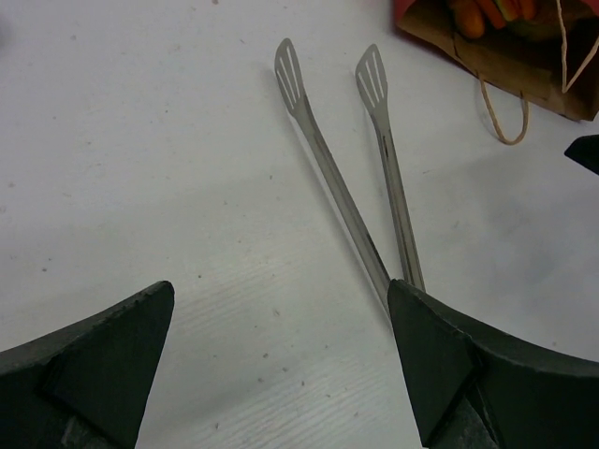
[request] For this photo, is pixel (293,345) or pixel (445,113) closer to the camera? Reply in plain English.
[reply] Pixel (293,345).
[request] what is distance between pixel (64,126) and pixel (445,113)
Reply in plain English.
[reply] Around 357 millimeters, point to point.
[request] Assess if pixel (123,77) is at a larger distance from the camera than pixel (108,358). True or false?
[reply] true
